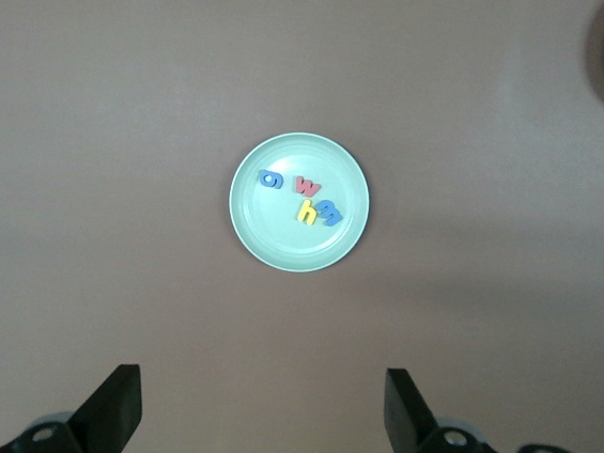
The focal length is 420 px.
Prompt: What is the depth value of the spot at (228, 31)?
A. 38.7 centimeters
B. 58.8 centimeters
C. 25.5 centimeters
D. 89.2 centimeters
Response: B

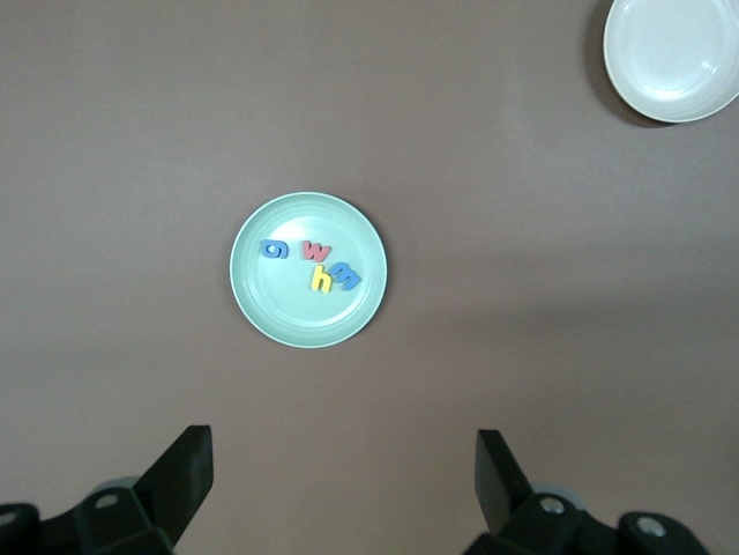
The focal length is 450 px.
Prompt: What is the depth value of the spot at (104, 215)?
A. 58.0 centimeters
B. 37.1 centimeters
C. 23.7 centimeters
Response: A

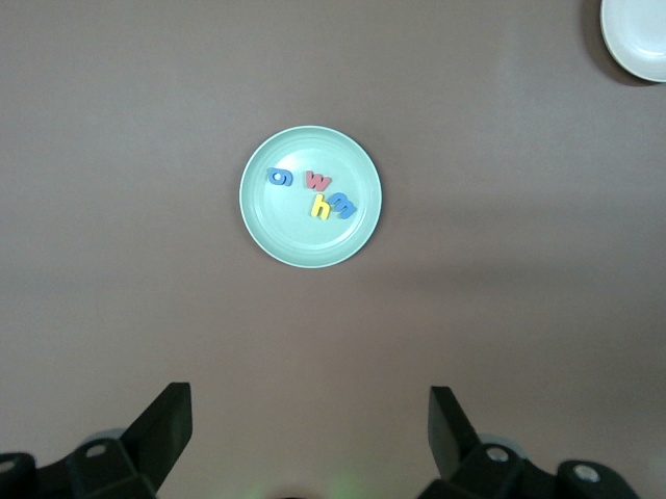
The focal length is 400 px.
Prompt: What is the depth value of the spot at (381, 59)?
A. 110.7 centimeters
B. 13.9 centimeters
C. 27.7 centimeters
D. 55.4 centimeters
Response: D

